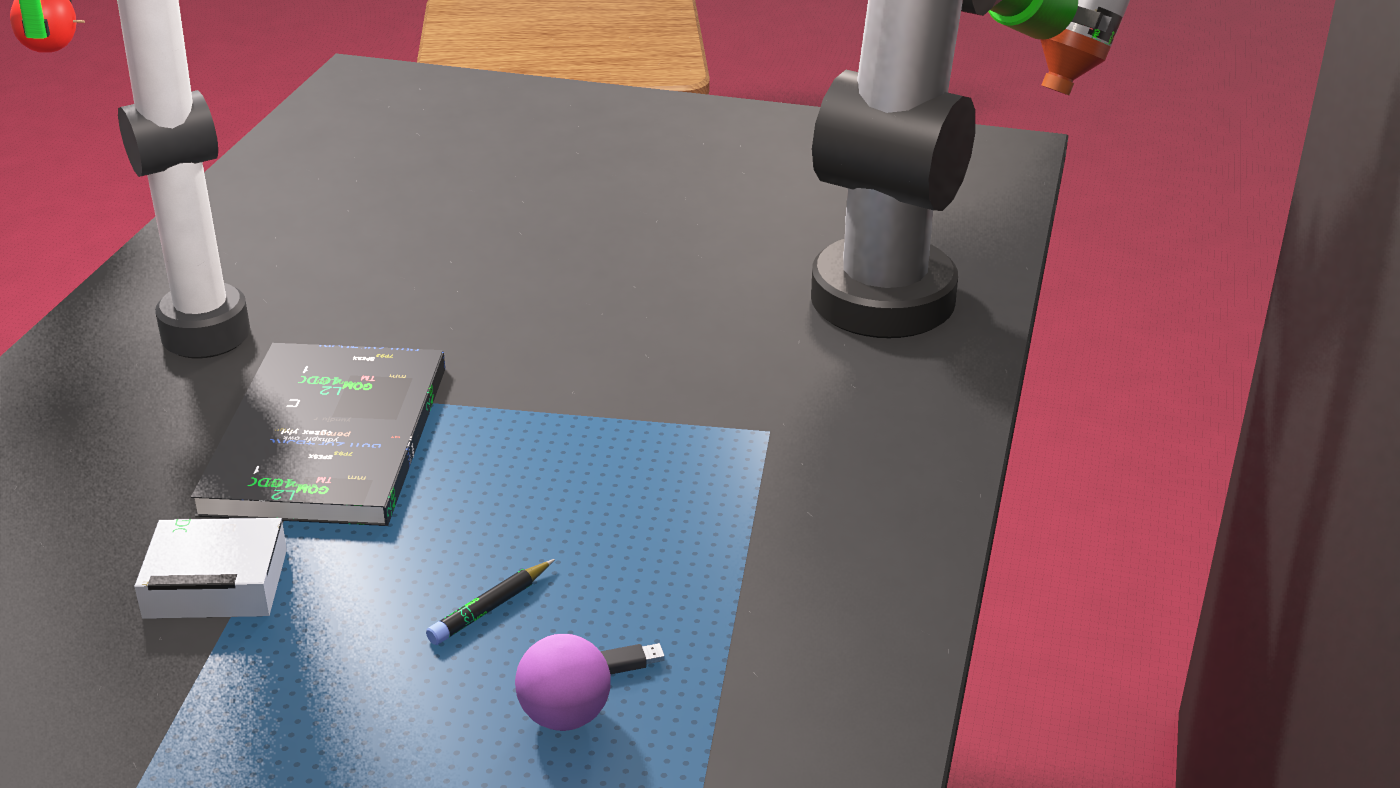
Which of the marker near (484,603) and the bottle near (1080,46) is at the greater distance from the camera? Use a full sentence. -> When the marker near (484,603) and the bottle near (1080,46) are compared by camera distance, the farther is the bottle.
how far between the bottle near (1080,46) and the ball near (562,682)
Use a full sentence. -> The vector from the bottle near (1080,46) to the ball near (562,682) has a length of 3.2 feet.
Estimate the true distance between the marker near (484,603) and the plug near (632,657). Use a full sentence. -> The marker near (484,603) and the plug near (632,657) sit about 0.4 feet from each other.
i need the depth for the plug near (632,657)
Use a full sentence. -> The plug near (632,657) is at a depth of 3.5 feet.
In terms of distance from the camera, does the surface at (264,446) exceed the ball near (562,682)? -> Yes
I need to know: is the surface at (569,520) over 2.2 feet from the camera? -> Yes
